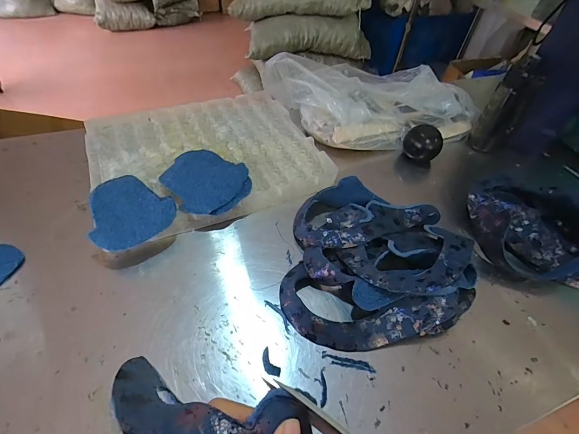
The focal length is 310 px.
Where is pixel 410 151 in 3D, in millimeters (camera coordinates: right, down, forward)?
(281, -151, 727)

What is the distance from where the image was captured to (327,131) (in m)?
0.705

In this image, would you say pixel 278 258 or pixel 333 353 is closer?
pixel 333 353

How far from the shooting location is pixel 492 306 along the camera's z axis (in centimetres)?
48.2

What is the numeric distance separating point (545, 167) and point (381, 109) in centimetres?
42.6

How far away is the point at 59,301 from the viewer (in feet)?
1.458

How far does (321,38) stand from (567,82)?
6.671ft

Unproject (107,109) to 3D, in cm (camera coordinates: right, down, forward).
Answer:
(-139.8, -82.2, 239.8)

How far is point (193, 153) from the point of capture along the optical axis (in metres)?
0.645

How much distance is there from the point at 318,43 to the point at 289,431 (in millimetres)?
2747

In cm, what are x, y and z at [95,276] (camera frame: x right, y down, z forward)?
(-29.5, 9.1, 47.6)

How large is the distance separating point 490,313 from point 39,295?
0.665 meters

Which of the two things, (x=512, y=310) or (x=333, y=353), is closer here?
(x=333, y=353)

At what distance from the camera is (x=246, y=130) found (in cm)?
75.3

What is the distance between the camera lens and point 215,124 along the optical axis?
744 millimetres

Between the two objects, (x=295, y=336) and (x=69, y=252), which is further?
(x=69, y=252)

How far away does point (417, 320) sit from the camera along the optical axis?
0.427m

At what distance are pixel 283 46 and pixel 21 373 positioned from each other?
251.4 centimetres

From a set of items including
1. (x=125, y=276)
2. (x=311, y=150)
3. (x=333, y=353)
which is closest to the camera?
(x=333, y=353)

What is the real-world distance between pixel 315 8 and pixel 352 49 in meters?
0.418

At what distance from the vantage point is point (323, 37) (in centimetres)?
244.5

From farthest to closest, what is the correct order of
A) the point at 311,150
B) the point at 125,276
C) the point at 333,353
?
1. the point at 311,150
2. the point at 125,276
3. the point at 333,353

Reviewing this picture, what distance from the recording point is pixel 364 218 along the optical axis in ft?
1.771
